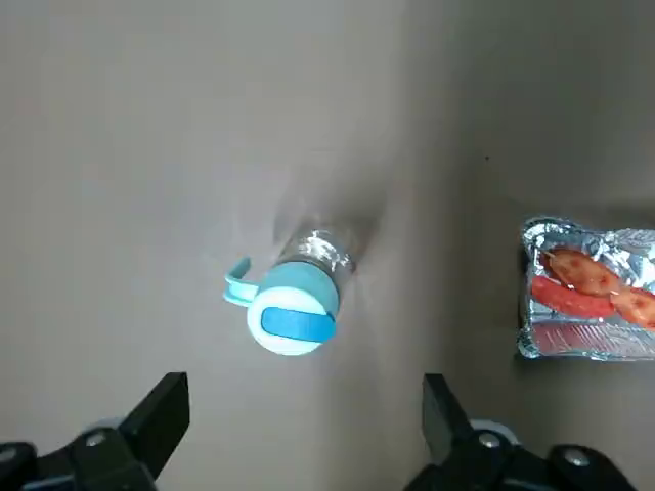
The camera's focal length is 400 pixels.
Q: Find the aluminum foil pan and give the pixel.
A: (588, 303)
